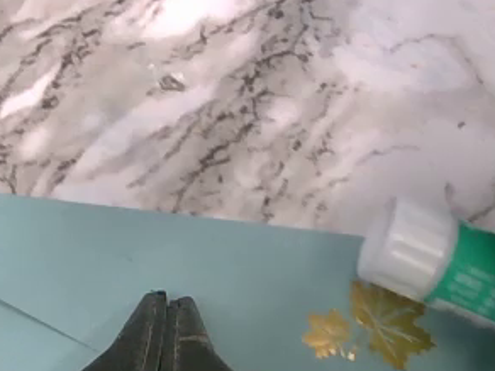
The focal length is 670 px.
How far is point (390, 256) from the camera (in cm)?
12.8
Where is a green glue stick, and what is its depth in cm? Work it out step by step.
Location: (424, 254)
Endpoints: (427, 303), (460, 223)
Size in the image = √((460 - 427)² + (303 - 223)²) = 87 px
Real size ≈ 1.7 cm
Depth = focal length · real size / size in the image = 670 · 1.7 / 87 = 13.1 cm
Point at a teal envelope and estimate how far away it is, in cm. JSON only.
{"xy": [7, 288], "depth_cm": 15.1}
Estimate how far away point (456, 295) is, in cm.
12.9
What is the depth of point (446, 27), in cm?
20.2
